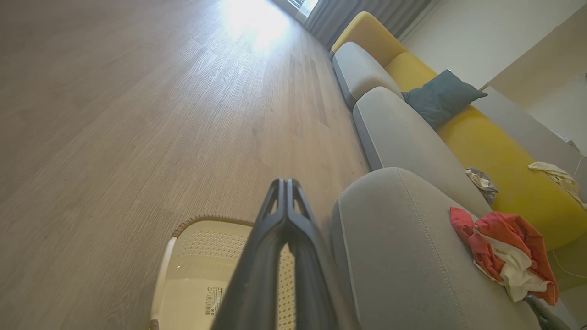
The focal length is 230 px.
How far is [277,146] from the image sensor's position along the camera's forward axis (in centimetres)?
95.1

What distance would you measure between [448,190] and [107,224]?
1134 mm

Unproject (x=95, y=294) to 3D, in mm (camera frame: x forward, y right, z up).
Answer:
(365, -334, -232)

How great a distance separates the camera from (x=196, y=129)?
741 millimetres

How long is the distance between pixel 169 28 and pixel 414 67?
2163 millimetres

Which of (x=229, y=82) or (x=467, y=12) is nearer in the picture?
(x=229, y=82)

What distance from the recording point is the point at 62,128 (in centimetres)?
49.9

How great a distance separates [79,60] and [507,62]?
259.9 cm

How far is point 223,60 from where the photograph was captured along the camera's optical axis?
113.6 cm

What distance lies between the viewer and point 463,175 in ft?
3.636

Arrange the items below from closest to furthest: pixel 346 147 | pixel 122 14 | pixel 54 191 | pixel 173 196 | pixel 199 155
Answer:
pixel 54 191, pixel 173 196, pixel 199 155, pixel 122 14, pixel 346 147

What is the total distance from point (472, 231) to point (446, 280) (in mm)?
150

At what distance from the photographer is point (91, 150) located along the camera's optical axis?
50.8 cm

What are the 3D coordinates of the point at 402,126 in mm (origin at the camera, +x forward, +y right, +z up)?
(1256, 628, 179)

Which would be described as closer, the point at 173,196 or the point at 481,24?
the point at 173,196

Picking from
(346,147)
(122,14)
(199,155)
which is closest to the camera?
(199,155)

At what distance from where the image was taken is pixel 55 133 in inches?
19.04

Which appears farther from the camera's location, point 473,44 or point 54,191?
point 473,44

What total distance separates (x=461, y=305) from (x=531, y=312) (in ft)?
0.929

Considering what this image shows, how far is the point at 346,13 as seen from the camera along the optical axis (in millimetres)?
3000

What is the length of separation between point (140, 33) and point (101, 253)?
2.847 feet

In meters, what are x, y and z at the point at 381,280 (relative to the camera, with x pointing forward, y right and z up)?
(0.506, 0.207, -0.279)

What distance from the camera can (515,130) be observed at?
143.0 centimetres
